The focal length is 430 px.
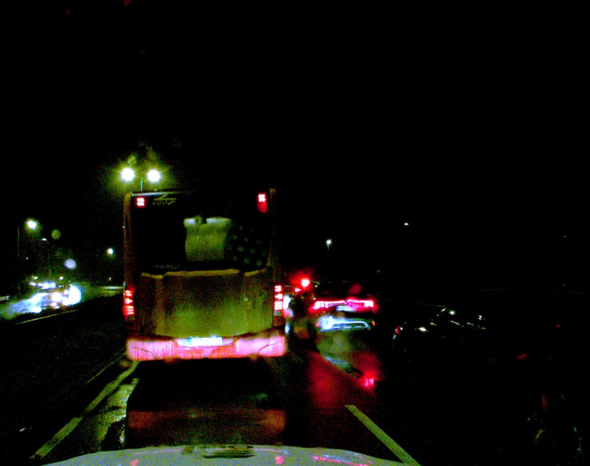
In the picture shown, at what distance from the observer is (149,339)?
20.4 feet

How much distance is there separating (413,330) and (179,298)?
3.42 metres

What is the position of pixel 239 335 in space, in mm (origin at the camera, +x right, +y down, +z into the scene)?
(-843, 1529, 6487)

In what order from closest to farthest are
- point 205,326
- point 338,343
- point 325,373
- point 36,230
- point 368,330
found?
point 205,326 → point 325,373 → point 338,343 → point 368,330 → point 36,230

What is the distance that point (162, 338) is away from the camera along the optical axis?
246 inches

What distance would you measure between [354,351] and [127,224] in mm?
5656

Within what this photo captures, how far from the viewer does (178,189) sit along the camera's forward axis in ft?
21.7

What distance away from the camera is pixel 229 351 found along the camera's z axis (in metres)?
6.42

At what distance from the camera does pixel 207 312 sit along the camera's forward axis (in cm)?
642

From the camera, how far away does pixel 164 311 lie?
6.31 m

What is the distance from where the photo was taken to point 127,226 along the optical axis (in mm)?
6355

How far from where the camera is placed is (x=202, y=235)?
653 cm

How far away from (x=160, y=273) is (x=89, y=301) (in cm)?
1018

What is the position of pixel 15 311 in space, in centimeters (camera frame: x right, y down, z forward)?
(-596, 161, 835)

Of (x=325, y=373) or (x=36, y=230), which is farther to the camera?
(x=36, y=230)

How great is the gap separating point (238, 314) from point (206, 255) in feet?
3.35

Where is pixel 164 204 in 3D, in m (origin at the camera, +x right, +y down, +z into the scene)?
(-1.98, -0.45, 6.48)

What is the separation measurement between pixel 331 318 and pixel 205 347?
530 cm

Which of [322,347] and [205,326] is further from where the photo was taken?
[322,347]

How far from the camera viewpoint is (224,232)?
6.61 metres

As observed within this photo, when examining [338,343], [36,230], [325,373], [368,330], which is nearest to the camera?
[325,373]

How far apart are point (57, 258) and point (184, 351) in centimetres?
6674

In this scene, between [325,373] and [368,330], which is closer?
[325,373]
